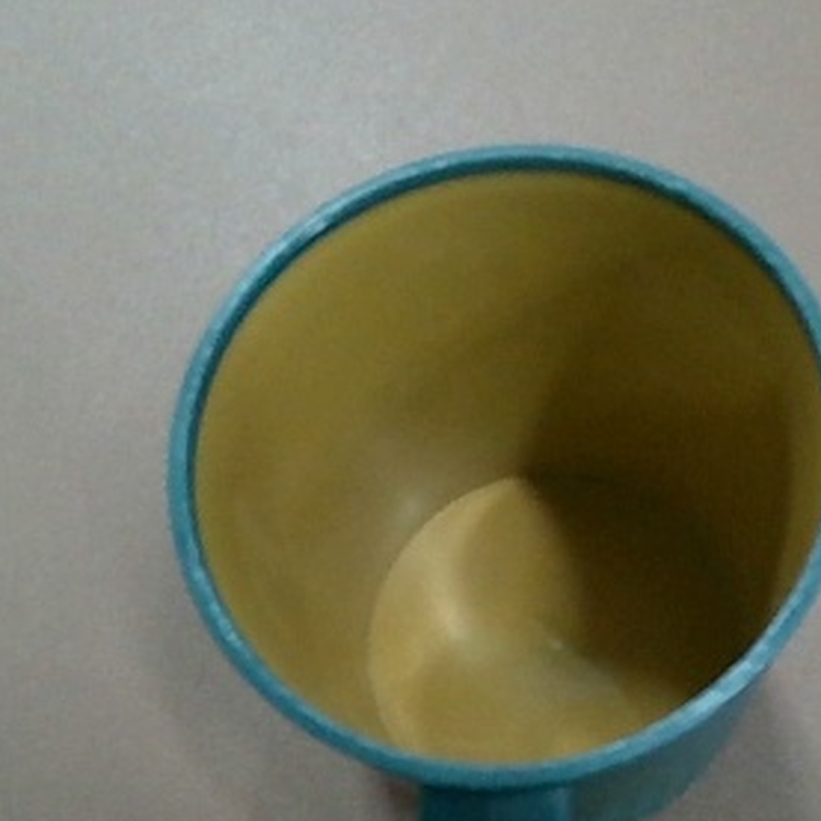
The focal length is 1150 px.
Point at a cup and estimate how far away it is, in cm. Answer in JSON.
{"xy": [514, 466], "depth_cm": 23.3}
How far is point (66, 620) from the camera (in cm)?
23.5
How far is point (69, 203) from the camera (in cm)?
27.1
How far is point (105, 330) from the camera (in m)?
0.258
